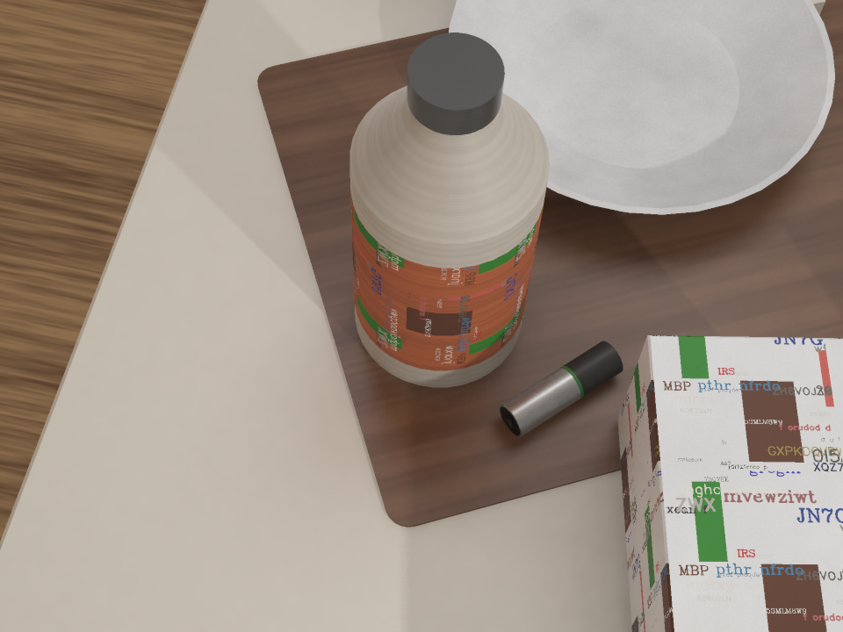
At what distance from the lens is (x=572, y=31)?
0.64m

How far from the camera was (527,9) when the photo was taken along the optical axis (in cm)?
63.6

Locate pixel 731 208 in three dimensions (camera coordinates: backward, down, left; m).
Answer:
(-0.599, -0.046, -0.131)

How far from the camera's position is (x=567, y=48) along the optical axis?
63.3cm

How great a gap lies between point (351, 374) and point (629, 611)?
140 millimetres

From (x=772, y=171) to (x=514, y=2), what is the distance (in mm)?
141

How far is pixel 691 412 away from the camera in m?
0.47

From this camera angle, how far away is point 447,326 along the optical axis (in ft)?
1.68

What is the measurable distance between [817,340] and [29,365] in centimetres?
92.0

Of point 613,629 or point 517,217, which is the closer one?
point 517,217

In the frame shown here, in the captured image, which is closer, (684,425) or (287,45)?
(684,425)

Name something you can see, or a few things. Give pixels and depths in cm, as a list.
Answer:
- battery [561,388]: 54.1 cm

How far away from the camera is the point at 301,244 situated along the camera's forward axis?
58.7cm

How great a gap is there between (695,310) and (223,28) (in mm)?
247

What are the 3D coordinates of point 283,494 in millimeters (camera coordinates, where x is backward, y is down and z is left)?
(-534, 67, 52)

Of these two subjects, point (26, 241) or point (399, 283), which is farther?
point (26, 241)

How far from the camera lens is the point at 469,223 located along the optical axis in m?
0.46

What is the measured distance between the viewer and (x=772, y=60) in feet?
2.04
